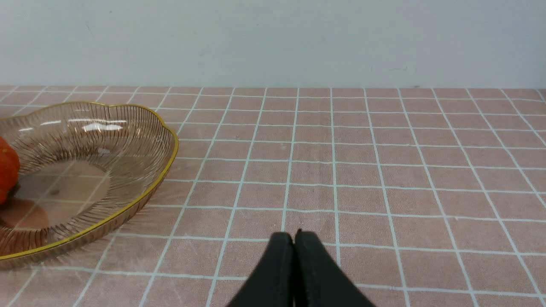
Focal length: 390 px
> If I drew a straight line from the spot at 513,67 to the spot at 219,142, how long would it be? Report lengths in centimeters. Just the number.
40.6
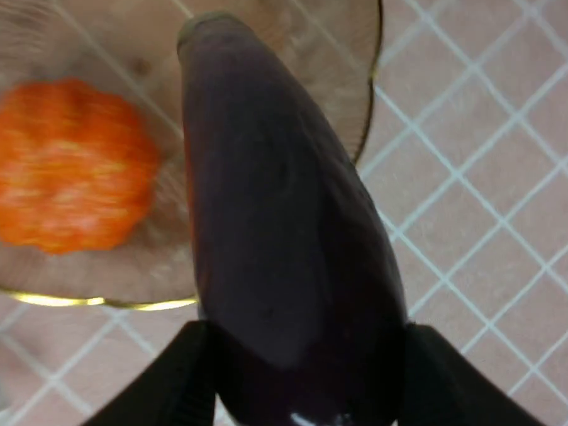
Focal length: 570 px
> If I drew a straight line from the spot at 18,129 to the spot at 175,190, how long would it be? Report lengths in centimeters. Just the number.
8.2
